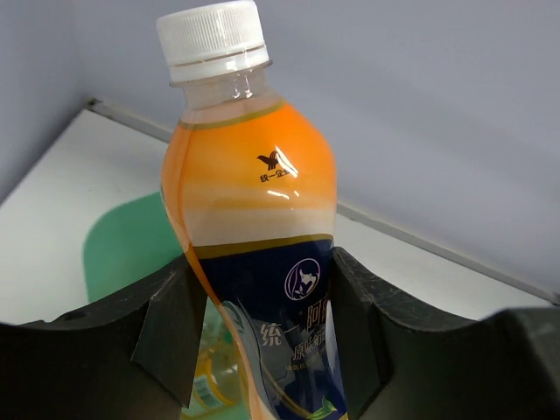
What depth does the camera see the orange bottle seen at 249,200 at? (Unit: inches)
3.7 inches

distance camera the spot at 254,329
(Unit: inches)
4.6 inches

From the camera's point of view, is the spot at 399,298 more than 5.6 inches away?
Nope

Give me the depth of the spot at 391,131. (Unit: inches)
21.9 inches

How much distance separates the camera from the spot at 466,85? (Unit: inches)
18.3 inches

What's the camera's distance to the spot at 397,101? (Unit: inches)
20.0 inches

